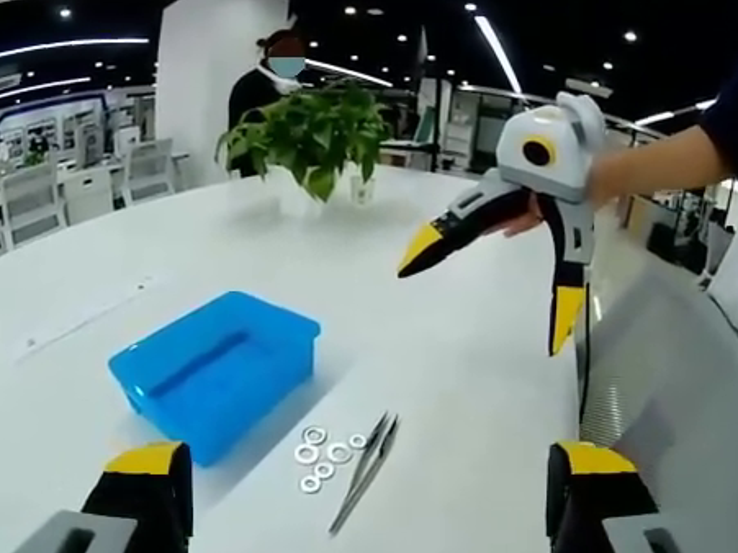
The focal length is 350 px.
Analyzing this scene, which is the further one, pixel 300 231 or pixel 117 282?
pixel 300 231

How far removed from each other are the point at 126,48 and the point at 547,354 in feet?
19.026

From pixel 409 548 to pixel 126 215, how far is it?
1.017 metres

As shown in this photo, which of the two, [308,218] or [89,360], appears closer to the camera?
[89,360]

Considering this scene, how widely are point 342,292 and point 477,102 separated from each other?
5.419 m

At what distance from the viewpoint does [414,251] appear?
0.277 meters

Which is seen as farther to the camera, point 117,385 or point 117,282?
point 117,282

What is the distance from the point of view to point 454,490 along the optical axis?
21.2cm

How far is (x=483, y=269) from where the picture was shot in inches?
23.90

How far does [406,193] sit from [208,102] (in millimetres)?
2364

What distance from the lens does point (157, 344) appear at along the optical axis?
10.67 inches

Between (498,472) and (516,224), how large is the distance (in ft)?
0.714

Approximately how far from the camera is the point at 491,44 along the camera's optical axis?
147.14 inches

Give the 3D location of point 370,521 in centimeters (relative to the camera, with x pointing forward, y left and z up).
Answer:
(18.8, -0.1, -16.2)

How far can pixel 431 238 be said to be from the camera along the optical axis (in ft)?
0.906

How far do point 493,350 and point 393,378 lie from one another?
0.132 metres

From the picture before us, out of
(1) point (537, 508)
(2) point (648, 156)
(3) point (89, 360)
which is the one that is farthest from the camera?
(3) point (89, 360)

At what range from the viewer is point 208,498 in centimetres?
18.5

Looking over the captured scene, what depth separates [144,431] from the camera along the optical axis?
0.225m

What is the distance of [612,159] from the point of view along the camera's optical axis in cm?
25.3

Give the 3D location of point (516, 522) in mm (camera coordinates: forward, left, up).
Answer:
(183, -106, -173)

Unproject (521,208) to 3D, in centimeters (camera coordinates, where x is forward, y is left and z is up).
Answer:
(27.8, -13.3, 6.0)

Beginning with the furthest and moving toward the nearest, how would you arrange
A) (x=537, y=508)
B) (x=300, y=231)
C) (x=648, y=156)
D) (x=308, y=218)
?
(x=308, y=218) > (x=300, y=231) > (x=648, y=156) > (x=537, y=508)
